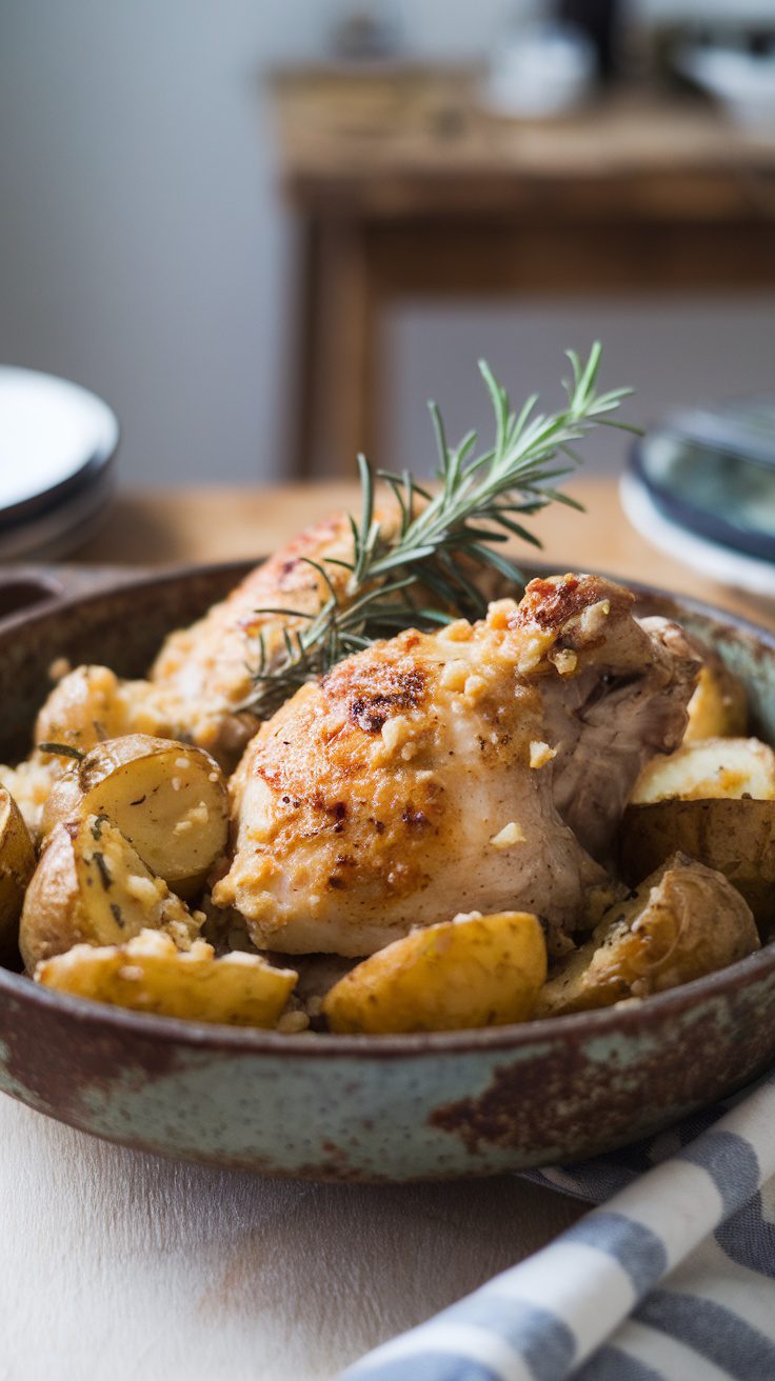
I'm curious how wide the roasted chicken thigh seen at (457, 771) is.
8.7cm, roughly.
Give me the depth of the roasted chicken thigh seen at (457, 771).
Roughly 56.0cm from the viewpoint.
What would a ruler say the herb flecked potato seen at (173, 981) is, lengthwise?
5.7cm or so.
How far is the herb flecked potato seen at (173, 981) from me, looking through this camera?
Looks like 51.9cm.
